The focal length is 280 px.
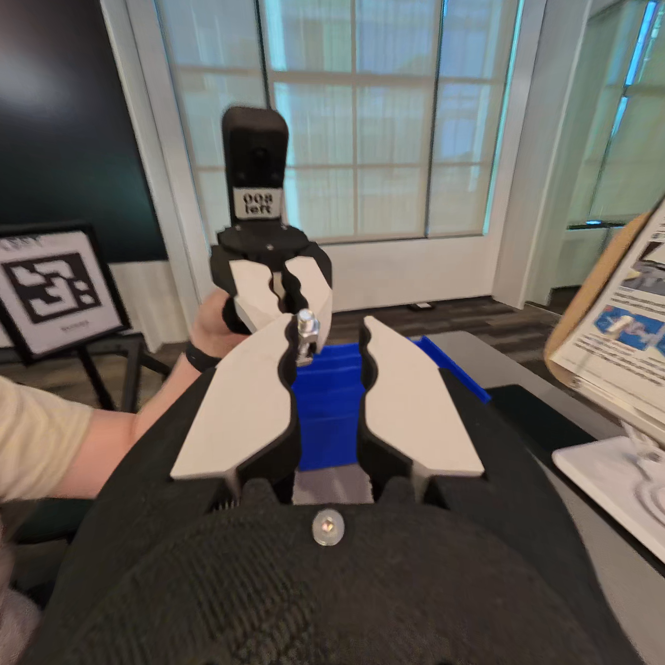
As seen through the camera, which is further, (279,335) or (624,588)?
(624,588)

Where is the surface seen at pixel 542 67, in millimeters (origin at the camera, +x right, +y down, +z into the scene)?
(1898, -2395, 2521)

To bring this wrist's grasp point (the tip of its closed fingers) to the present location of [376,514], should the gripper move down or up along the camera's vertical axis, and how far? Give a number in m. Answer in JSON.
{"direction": "down", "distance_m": 0.040}

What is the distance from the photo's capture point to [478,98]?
266.8cm

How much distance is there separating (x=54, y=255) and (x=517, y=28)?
3.847 m

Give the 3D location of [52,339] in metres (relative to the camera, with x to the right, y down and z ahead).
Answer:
(-0.709, 0.018, 0.705)

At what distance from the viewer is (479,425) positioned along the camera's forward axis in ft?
0.243

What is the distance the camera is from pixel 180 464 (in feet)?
0.212

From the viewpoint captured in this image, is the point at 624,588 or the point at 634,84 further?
the point at 634,84

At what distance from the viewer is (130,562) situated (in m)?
0.049

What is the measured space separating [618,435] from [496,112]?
11.366ft

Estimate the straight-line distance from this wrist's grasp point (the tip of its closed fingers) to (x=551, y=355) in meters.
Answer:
0.395

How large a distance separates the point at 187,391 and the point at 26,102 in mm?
1594

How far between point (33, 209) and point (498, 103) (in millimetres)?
3667

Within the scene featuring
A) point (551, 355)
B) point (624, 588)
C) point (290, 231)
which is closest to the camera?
point (290, 231)

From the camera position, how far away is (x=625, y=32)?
2686 millimetres

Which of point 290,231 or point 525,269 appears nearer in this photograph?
point 290,231

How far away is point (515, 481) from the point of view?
2.42 inches

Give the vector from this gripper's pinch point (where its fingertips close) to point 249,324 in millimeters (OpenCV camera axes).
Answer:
(-50, 1, 31)

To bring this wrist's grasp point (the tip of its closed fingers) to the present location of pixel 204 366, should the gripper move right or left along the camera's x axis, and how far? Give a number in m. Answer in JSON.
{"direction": "left", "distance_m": 0.141}

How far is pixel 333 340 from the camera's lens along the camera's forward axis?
99.65 inches

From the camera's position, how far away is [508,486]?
0.060 meters

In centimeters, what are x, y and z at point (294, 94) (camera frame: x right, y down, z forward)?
(-32.8, -203.5, 238.8)

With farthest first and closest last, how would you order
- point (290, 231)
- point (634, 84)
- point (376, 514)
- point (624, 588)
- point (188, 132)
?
point (634, 84), point (188, 132), point (624, 588), point (290, 231), point (376, 514)

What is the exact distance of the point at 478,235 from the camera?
3.119 meters

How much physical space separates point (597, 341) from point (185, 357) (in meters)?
0.504

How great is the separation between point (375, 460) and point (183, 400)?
5.7 centimetres
